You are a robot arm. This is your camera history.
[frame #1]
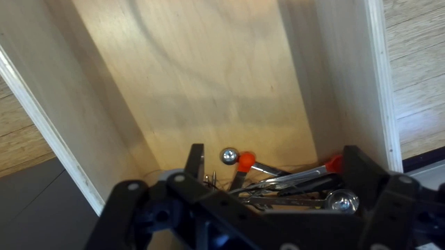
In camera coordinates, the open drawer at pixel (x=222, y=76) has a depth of 27.2 cm.
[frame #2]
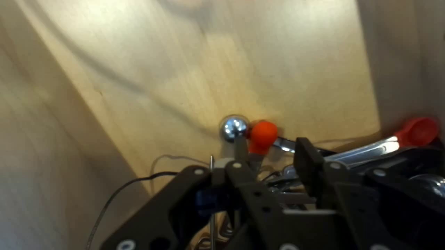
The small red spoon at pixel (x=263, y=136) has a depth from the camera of 17.7 cm.
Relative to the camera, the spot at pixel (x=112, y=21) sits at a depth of 15.2 cm.
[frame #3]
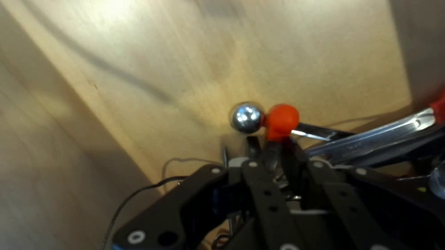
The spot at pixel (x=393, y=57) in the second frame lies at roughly 17.1 cm from the camera.
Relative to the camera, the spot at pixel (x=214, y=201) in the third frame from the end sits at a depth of 9.1 cm.
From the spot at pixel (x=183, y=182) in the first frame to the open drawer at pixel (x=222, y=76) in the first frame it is 17.9 cm.
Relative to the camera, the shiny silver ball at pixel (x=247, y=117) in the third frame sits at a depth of 16.2 cm.
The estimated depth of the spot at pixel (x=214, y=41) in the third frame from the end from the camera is 25.9 cm.
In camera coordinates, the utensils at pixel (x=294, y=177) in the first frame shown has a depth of 30.3 cm.
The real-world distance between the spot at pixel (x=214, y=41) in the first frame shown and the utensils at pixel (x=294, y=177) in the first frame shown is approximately 17.9 cm.
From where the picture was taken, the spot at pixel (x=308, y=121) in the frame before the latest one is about 18.6 cm away.
